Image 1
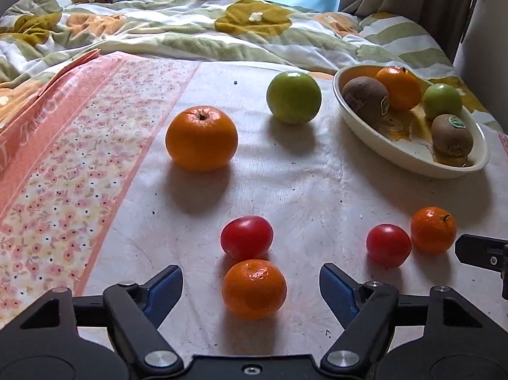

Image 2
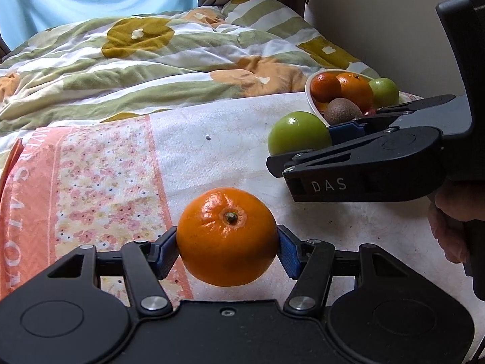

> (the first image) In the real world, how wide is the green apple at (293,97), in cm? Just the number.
5.6
